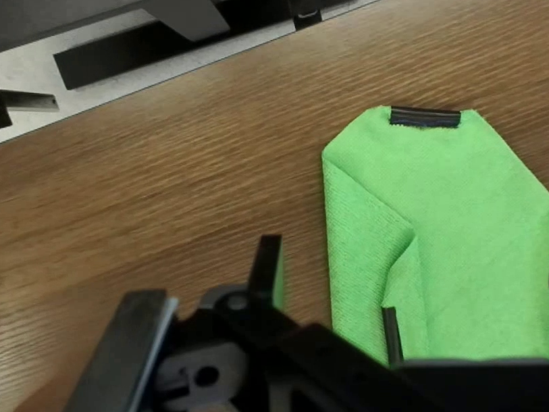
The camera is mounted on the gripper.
Compute the depth of the towel at pixel (479, 202) in camera coordinates. Answer: about 34.1 centimeters
Say the depth of the spot at pixel (201, 183). Answer: about 35.5 centimeters
How far off is the spot at pixel (67, 186) from whoever took this picture? Answer: about 35.6 centimeters
What's the distance to the spot at pixel (21, 257) from the camera position? Answer: about 36.8 centimeters
If you measured straight from the towel at pixel (479, 202) to the spot at pixel (235, 85) with a ruler, what would you get? Answer: about 19.0 centimeters
